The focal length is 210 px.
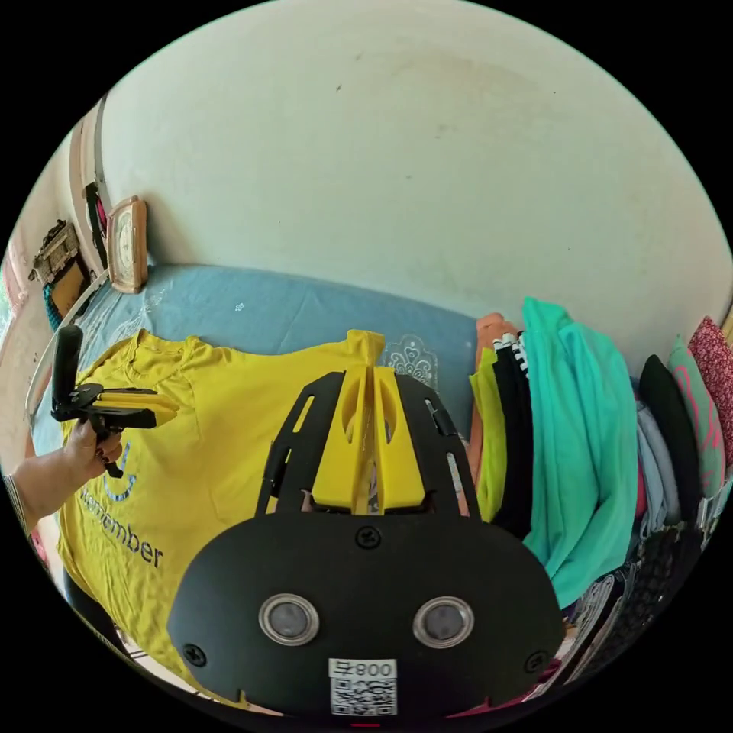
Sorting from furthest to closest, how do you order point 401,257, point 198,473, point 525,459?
point 401,257, point 198,473, point 525,459

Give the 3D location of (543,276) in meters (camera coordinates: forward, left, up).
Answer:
(0.351, -0.378, 0.212)

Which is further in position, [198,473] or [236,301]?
[236,301]

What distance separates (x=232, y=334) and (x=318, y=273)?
10.19 inches

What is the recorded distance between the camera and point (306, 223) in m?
0.402

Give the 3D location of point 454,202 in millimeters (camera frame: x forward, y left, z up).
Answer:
(305, -155, 316)

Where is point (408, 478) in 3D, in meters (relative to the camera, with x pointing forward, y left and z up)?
(0.065, -0.012, -0.034)

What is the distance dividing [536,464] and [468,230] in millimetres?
410

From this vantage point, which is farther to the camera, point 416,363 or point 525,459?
point 416,363

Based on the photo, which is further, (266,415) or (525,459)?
(266,415)

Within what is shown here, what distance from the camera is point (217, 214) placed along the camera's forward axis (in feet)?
1.294

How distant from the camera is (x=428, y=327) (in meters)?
0.446

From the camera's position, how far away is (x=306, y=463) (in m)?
0.068

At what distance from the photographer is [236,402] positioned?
31.5 cm

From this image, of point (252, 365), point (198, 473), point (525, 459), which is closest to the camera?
point (525, 459)

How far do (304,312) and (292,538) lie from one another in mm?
444

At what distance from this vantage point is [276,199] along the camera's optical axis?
36.1 centimetres

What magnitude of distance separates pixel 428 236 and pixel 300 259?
31.6cm

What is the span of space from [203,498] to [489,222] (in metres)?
0.679

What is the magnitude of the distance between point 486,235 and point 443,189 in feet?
0.402

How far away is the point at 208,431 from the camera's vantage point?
0.283m

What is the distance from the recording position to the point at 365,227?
0.390 meters

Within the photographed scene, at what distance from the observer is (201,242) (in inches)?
18.57
